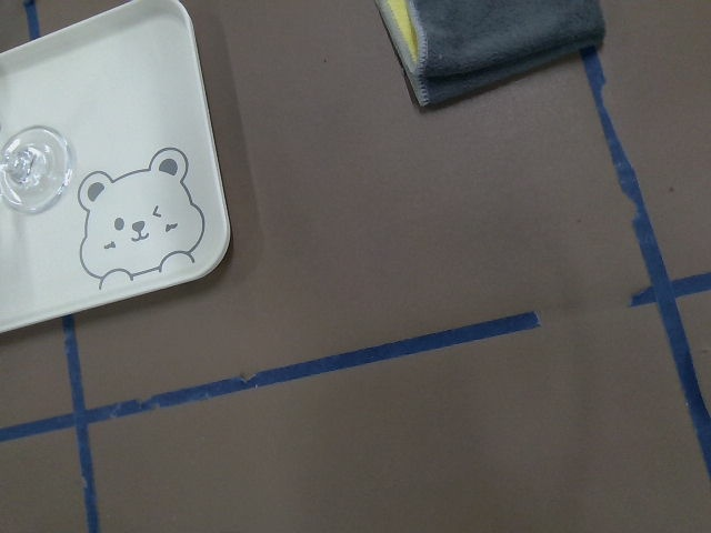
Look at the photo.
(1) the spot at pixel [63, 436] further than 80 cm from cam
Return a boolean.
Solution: False
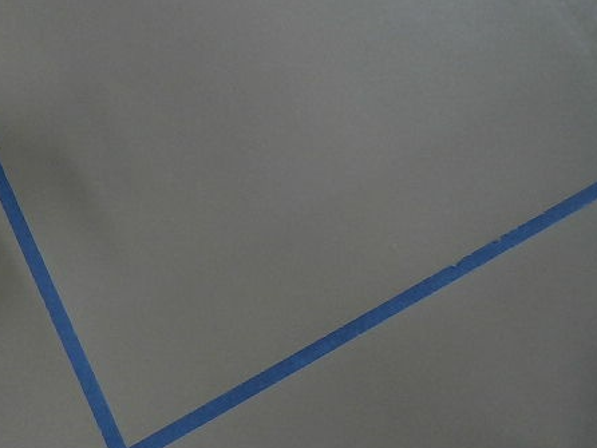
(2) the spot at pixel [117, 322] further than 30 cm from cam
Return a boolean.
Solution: True
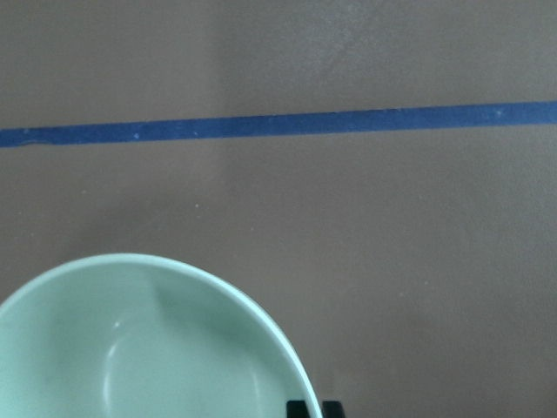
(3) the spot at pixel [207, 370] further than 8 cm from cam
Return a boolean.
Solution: True
